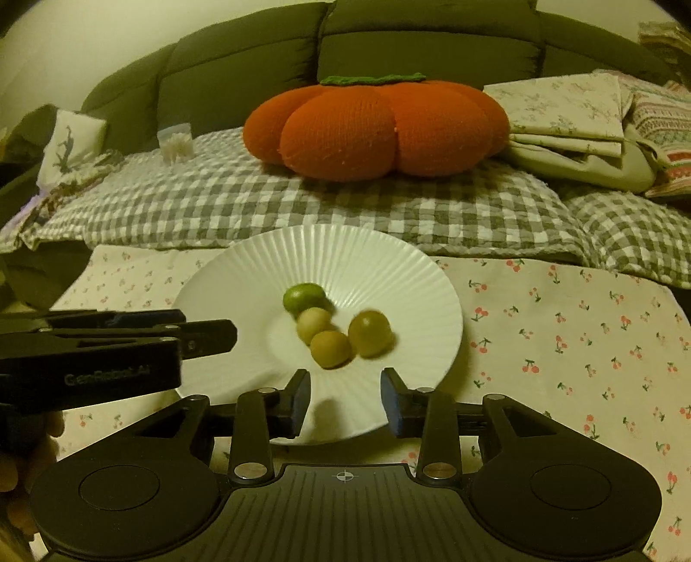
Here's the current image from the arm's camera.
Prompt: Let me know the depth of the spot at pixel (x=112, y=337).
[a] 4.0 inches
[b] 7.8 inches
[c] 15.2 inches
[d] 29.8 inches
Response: [a]

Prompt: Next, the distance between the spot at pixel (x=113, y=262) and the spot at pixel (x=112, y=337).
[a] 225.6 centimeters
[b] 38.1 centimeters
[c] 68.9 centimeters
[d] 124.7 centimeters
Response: [b]

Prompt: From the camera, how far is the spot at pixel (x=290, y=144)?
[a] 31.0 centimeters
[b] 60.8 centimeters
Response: [a]

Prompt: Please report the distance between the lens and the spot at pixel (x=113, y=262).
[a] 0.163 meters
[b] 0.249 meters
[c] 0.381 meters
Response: [c]

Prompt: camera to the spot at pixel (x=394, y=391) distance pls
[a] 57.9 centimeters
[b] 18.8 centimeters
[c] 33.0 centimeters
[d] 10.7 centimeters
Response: [d]

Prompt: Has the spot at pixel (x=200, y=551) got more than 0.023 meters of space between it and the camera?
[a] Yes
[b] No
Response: [a]

